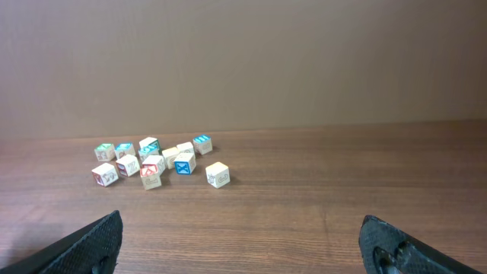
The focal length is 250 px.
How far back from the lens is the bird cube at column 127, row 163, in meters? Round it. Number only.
0.47
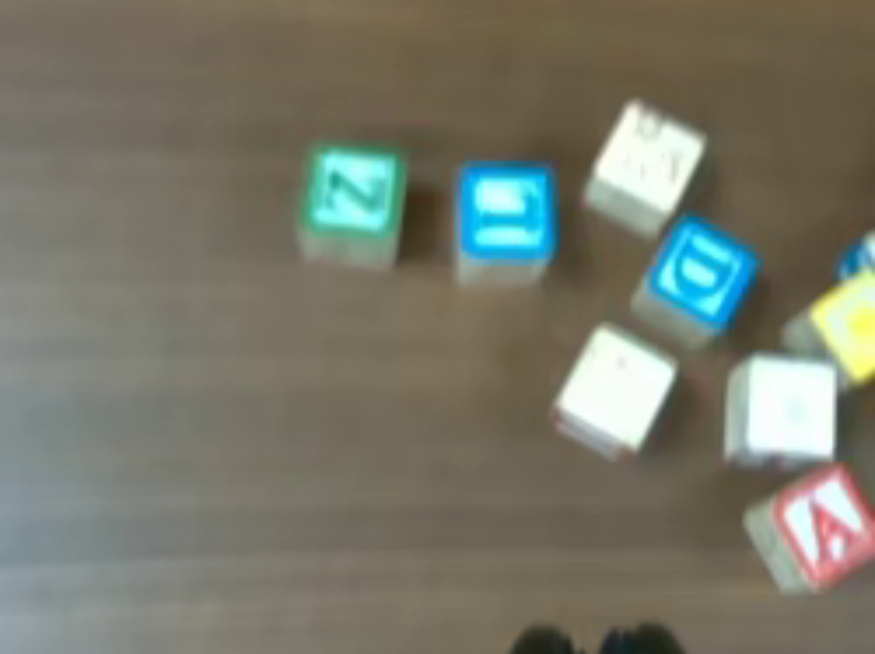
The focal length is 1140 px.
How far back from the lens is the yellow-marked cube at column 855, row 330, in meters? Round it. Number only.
0.39
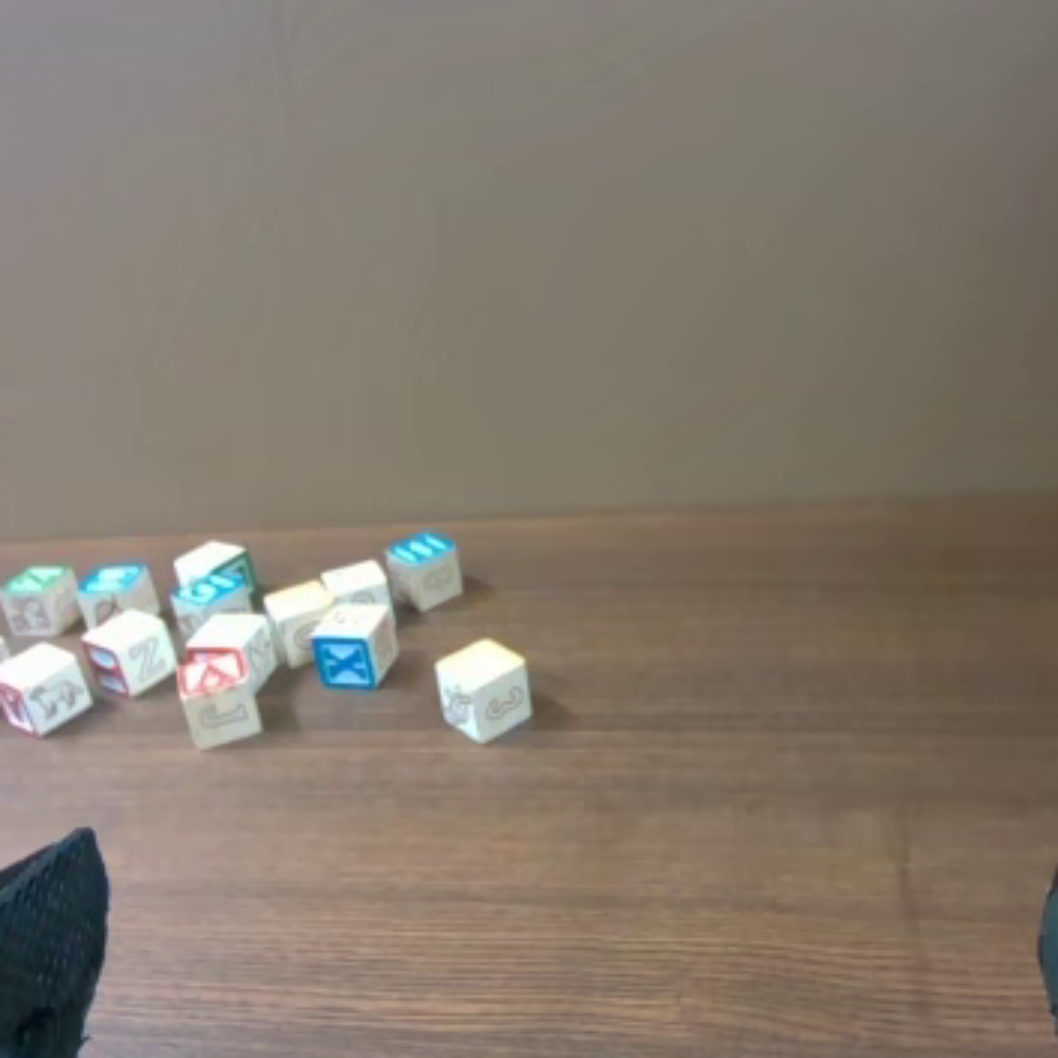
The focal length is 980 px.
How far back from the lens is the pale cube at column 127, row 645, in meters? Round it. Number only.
0.47
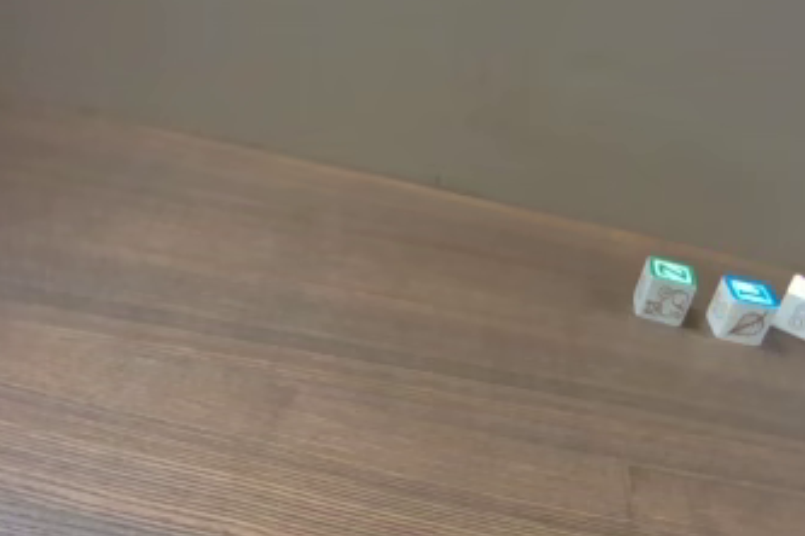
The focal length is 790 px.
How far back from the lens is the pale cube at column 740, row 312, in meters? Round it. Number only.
0.49
